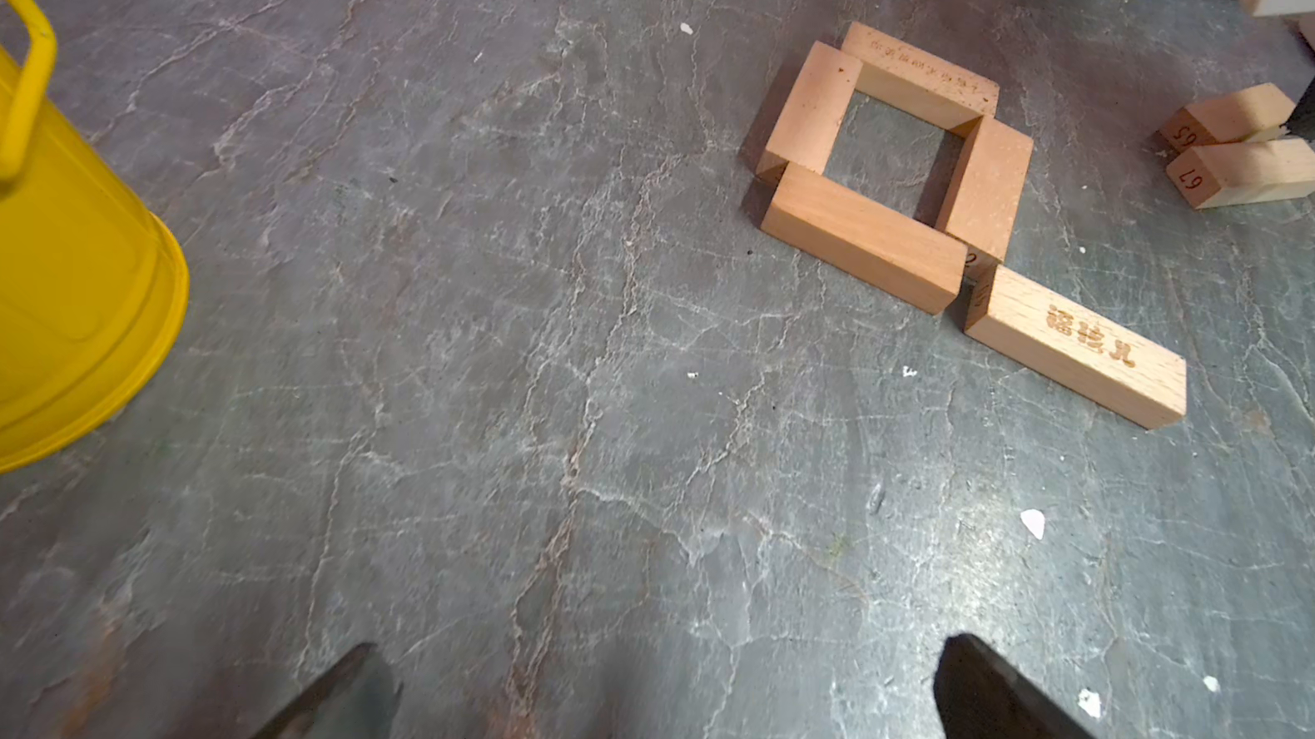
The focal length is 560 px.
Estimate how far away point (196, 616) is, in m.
0.14
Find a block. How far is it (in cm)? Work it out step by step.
Pixel: (1035, 326)
Endpoints: (1062, 384), (1098, 314)
Size in pixels = √((1098 - 1062)² + (384 - 314)²) = 79 px
True size ≈ 2.9 cm
Depth = focal length × true size / size in pixels = 560 × 2.9 / 79 = 20.6 cm
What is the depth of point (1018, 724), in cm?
7.5
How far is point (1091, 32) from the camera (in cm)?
32.5
